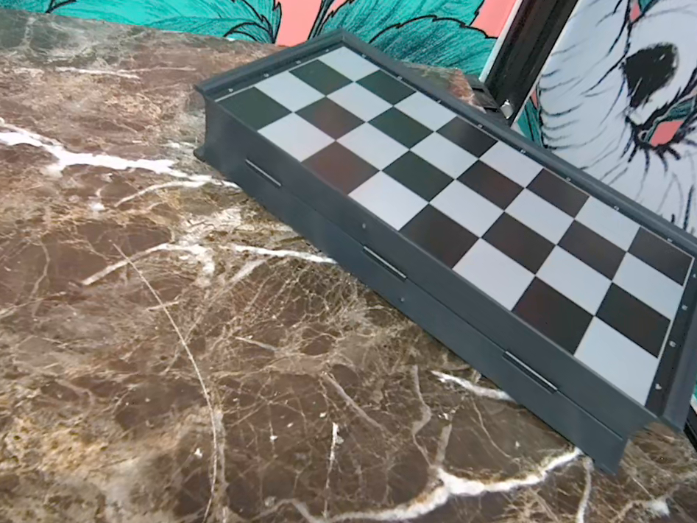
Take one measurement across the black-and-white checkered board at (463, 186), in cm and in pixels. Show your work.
Real span ≈ 22.3 cm
Opposite edges: (293, 66), (669, 333)
Span in the image = √((669 − 293)² + (333 − 66)²) = 461 px
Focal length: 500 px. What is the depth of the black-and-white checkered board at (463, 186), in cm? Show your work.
Depth = focal length × real span / span in the image = 500 × 22.3 / 461 = 24.2 cm
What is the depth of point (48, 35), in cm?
31.8
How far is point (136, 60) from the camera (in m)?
0.321
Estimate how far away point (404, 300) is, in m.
0.230
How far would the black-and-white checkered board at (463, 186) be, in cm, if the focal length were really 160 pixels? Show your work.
Depth = focal length × real span / span in the image = 160 × 22.3 / 461 = 7.7 cm
